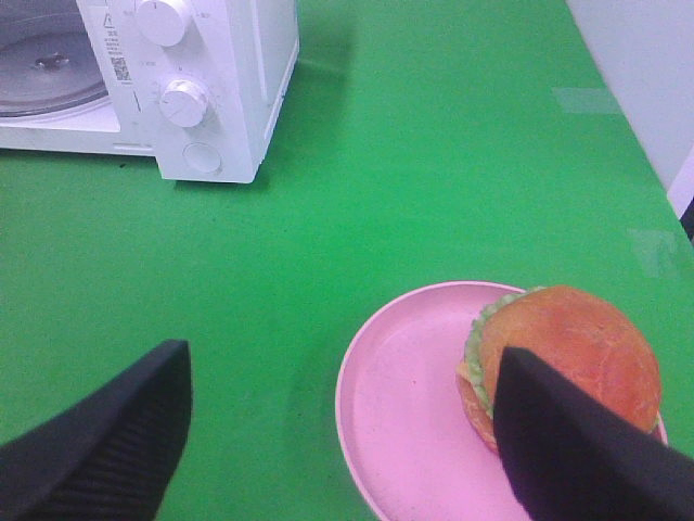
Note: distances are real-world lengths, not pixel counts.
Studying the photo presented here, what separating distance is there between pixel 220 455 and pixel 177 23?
30.6cm

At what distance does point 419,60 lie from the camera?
0.700 m

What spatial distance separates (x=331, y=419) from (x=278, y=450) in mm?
40

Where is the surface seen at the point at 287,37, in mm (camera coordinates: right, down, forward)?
(-70, -238, 638)

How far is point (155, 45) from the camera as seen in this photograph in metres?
0.429

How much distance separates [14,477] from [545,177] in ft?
1.716

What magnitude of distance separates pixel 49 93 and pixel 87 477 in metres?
0.572

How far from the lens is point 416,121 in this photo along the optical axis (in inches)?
23.92

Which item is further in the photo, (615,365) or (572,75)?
(572,75)

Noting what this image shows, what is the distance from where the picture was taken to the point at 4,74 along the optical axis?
1.925 ft

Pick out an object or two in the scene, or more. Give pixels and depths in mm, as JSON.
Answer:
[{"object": "pink plate", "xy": [407, 403], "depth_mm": 369}, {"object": "burger", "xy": [569, 347], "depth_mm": 275}]

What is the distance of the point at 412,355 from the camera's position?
15.50 inches

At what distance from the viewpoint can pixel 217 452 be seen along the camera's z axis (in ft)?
1.169

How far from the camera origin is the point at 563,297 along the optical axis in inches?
11.91

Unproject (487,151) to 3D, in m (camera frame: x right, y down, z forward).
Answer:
(0.145, -0.093, 0.562)

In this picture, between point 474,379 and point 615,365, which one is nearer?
point 615,365

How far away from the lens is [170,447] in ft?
0.343

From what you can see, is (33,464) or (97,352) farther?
(97,352)
